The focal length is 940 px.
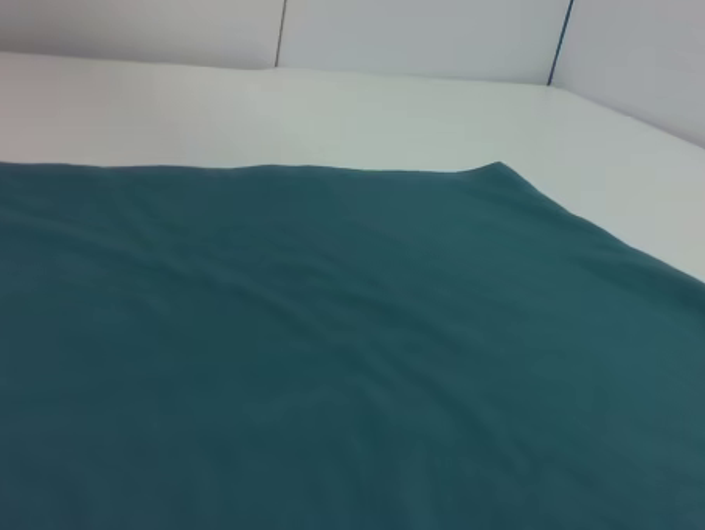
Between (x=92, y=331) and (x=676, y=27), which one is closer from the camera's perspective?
(x=92, y=331)

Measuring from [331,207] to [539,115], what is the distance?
0.461 metres

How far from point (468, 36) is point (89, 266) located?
0.716 meters

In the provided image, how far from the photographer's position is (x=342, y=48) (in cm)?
100.7

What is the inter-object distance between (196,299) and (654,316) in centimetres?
26.8

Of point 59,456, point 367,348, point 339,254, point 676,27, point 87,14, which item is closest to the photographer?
point 59,456

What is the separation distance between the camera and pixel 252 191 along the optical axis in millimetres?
621

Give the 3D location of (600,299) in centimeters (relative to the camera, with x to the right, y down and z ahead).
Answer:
(14.7, 2.0, 56.4)

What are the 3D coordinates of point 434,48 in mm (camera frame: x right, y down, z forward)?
(91, -241, 1069)

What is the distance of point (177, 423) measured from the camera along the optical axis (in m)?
0.361

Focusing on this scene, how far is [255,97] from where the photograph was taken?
855mm

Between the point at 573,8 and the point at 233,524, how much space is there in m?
0.971

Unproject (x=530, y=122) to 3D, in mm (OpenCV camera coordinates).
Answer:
(181, -146, 975)

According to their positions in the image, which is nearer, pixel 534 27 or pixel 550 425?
pixel 550 425

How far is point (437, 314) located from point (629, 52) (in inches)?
27.69

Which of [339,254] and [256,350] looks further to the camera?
[339,254]

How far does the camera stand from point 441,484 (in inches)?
14.03

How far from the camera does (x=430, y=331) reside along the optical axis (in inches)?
18.81

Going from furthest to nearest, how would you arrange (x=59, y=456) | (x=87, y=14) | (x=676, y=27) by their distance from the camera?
(x=676, y=27) → (x=87, y=14) → (x=59, y=456)

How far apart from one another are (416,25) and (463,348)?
651 mm

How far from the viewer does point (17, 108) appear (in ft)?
2.277

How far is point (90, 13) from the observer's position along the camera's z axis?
86.1 centimetres

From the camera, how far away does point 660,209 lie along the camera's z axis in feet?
2.543
